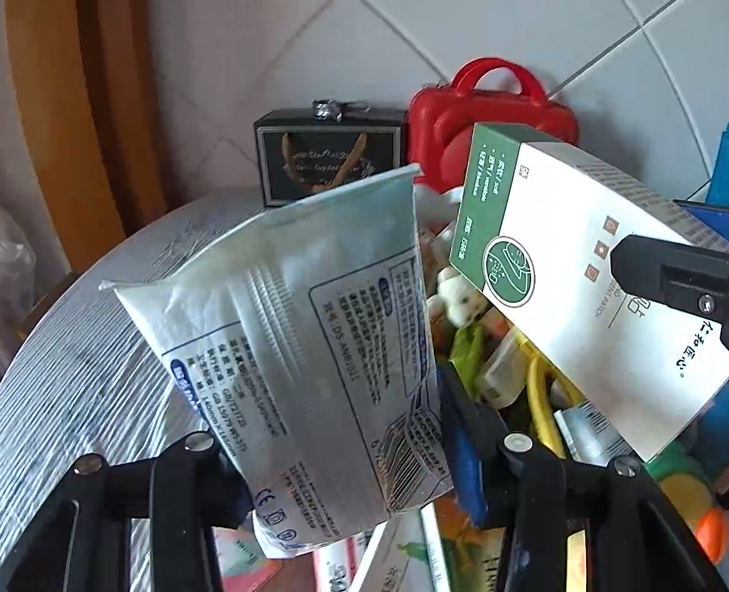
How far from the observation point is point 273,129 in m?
0.62

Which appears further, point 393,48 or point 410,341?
point 393,48

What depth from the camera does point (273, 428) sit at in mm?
74

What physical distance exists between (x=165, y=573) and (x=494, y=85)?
2.417ft

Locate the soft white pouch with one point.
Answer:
[306,343]

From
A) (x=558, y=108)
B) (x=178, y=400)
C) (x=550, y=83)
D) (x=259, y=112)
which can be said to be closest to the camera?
(x=178, y=400)

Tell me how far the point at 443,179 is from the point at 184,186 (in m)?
0.62

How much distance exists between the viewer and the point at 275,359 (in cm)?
7.3

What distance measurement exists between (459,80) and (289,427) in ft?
2.02

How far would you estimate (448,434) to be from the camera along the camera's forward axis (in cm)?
9.3

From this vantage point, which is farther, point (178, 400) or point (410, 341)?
point (178, 400)

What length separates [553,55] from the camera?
55.4 centimetres

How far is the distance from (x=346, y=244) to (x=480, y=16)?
709 millimetres

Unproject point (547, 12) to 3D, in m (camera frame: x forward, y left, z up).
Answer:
(0.503, -0.343, 0.513)

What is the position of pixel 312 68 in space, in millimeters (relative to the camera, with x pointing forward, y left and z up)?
(645, 100, 438)

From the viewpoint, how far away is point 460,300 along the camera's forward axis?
0.33 metres

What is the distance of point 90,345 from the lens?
43.4 cm

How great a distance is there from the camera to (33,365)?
0.39m
